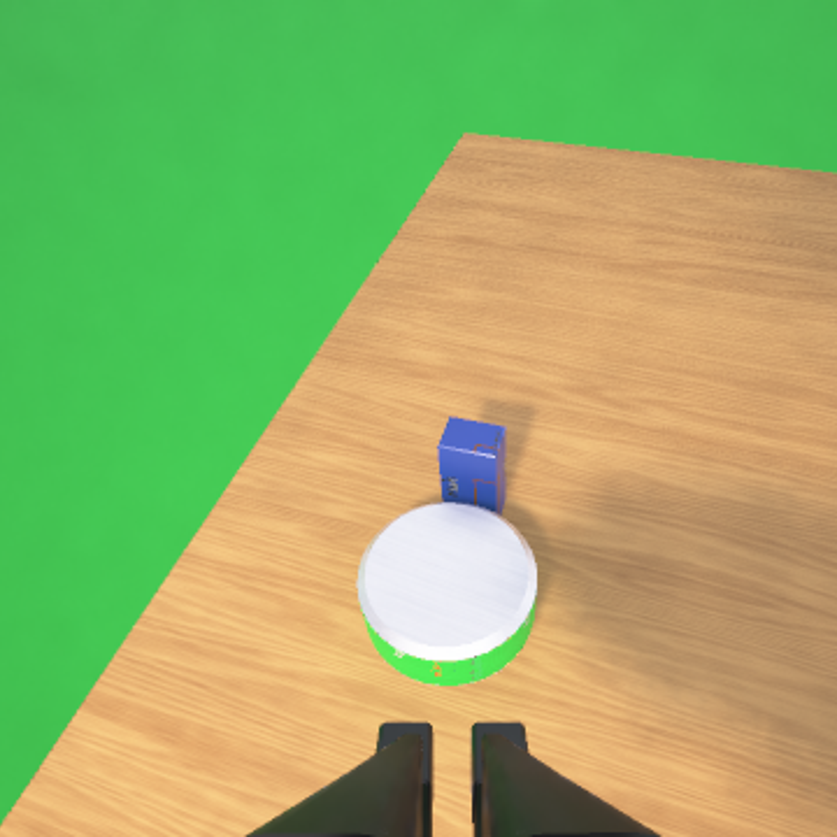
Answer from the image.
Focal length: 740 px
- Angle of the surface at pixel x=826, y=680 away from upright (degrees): 90
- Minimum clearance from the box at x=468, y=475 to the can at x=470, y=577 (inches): 0.3
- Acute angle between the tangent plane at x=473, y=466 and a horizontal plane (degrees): 89
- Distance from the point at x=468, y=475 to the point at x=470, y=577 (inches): 2.1
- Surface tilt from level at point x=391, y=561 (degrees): 0
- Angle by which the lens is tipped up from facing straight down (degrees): 43
